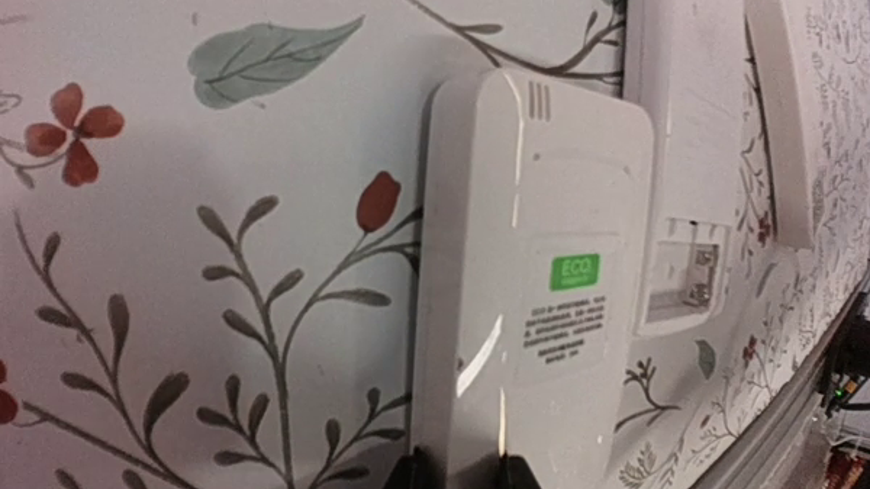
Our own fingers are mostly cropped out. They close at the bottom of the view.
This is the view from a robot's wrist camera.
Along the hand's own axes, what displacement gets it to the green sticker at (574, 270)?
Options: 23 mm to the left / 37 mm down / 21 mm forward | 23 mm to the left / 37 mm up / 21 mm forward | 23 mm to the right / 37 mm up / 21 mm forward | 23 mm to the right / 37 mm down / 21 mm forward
23 mm to the right / 37 mm up / 21 mm forward
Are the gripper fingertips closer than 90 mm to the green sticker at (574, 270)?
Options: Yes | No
Yes
